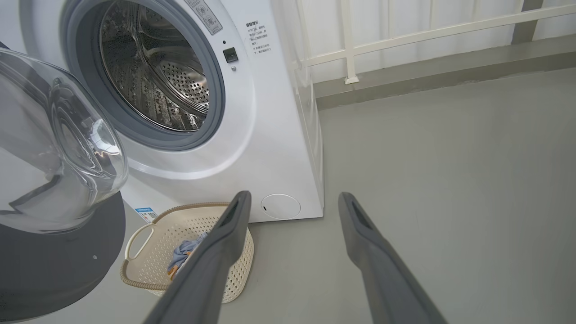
Question: Give me the depth of the spot at column 160, row 143. Measure in cm.
Answer: 51.9 centimetres

Question: how far apart the spot at column 160, row 143 and the spot at column 342, row 67
Measure in cm.
Answer: 98.4 centimetres

Question: Is it the case that the spot at column 342, row 67 is closer to the camera than the spot at column 333, row 258?
Answer: no

Question: I need to know: is the spot at column 284, row 43 nearer the camera than the spot at column 438, row 77 is?
Answer: yes

Question: What's the distance to the spot at column 500, row 138 from the camera position in cm?
Answer: 66.1 centimetres

